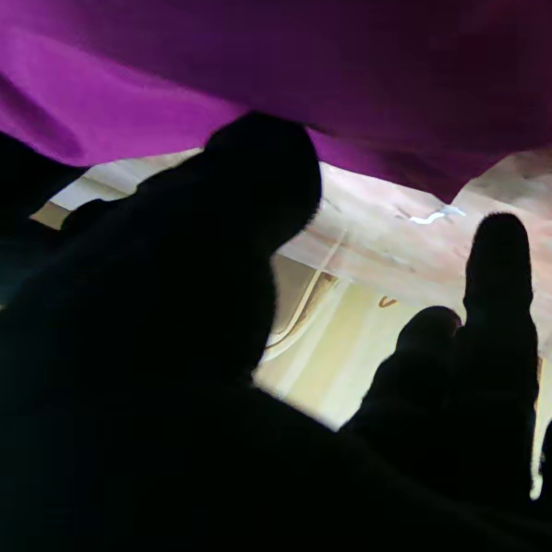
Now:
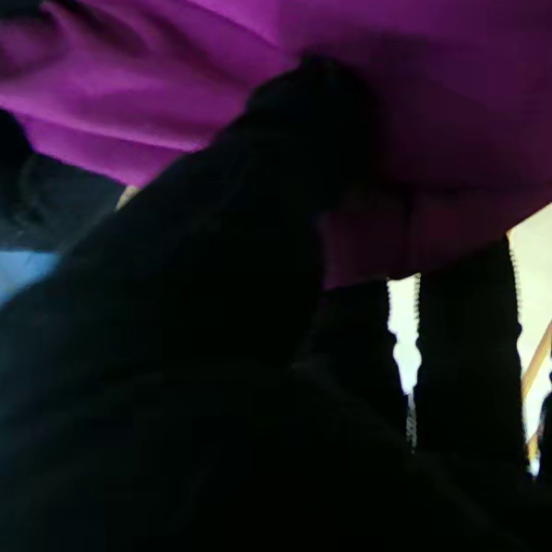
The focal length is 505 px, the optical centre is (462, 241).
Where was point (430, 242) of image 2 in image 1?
moved
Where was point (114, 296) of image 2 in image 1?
on the gripper
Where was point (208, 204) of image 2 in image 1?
on the gripper
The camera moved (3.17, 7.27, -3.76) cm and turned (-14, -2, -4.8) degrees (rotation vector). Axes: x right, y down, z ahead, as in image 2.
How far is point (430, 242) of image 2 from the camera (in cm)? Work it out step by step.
In image 1: it moved, so can't triangulate
Depth ≈ 12.0 cm
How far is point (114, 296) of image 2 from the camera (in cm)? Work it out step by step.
In image 1: it moves with the camera, so can't triangulate
Depth ≈ 5.8 cm
